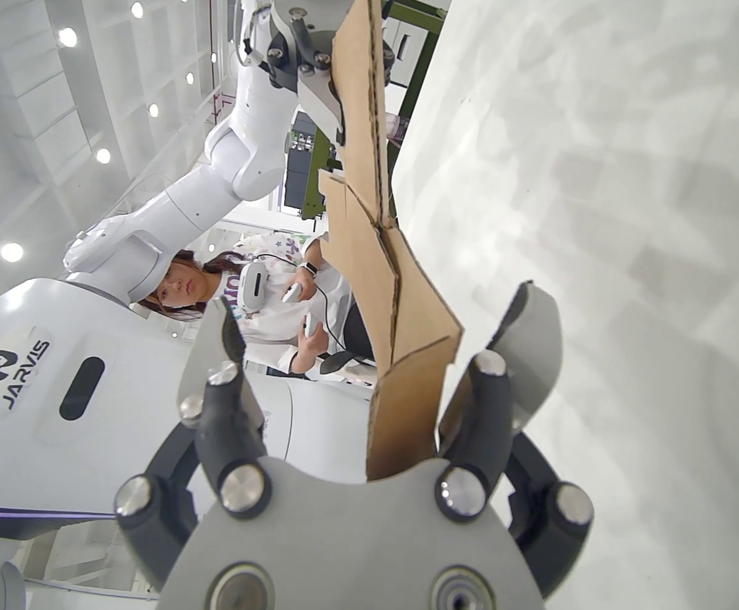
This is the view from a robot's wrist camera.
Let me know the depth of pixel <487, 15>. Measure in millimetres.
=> 296 millimetres from the camera.
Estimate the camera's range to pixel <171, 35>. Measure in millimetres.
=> That's 4102 millimetres.
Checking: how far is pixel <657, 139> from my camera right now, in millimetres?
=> Approximately 138 millimetres.
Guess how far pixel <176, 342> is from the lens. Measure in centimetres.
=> Depth: 40.8 centimetres.
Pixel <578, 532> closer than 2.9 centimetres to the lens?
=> No.
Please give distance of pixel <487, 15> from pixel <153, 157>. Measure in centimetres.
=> Estimated: 635.0 centimetres.
